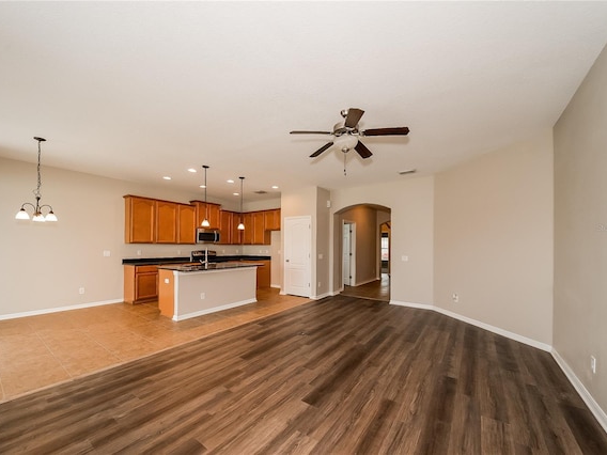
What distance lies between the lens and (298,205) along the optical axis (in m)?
6.93

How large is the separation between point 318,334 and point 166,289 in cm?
304

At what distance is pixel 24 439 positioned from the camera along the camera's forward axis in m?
1.75

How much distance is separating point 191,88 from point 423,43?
200 centimetres

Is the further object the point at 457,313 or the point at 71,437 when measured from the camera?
the point at 457,313

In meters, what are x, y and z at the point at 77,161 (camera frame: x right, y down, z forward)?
(-4.25, -1.23, 4.54)

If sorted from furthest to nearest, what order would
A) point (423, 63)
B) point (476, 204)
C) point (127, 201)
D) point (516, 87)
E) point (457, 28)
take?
point (127, 201) > point (476, 204) > point (516, 87) > point (423, 63) > point (457, 28)

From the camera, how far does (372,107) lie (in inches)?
109

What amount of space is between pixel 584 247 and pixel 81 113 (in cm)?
550

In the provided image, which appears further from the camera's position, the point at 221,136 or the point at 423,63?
the point at 221,136

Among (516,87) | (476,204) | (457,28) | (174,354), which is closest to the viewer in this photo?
(457,28)

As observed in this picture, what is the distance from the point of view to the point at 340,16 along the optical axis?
1.65 metres

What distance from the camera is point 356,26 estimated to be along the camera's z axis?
173 cm

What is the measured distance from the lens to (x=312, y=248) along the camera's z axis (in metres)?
6.56

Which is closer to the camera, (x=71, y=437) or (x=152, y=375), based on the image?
(x=71, y=437)

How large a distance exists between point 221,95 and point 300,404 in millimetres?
3020

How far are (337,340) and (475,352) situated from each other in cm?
179

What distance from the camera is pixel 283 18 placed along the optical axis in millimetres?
1651

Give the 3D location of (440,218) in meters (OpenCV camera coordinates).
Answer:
(2.84, -0.19, 5.44)

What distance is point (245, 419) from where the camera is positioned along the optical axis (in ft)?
6.72

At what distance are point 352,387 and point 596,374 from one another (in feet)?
6.83

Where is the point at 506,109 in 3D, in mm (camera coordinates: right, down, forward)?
(2214, -1302, 2902)

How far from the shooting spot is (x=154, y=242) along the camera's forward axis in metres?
6.36
